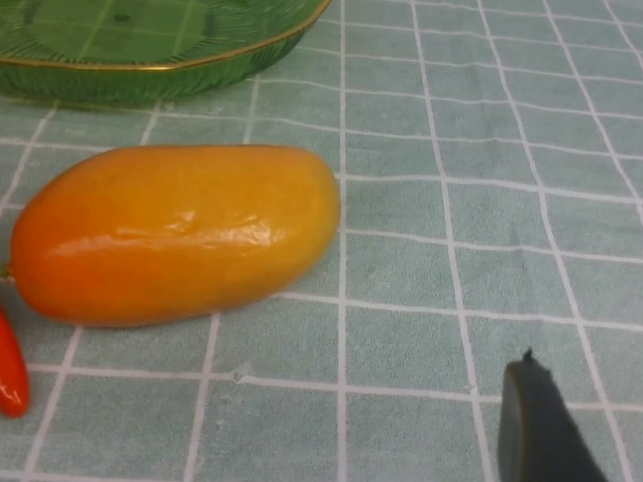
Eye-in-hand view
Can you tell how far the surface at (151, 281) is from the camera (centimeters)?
That's 23.5 centimeters.

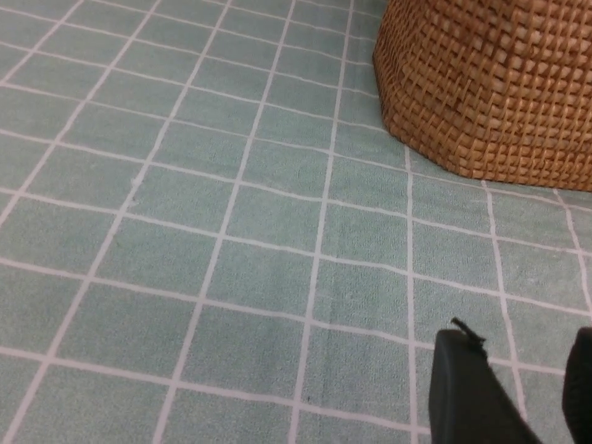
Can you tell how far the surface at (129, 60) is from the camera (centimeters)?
That's 35.9 centimeters.

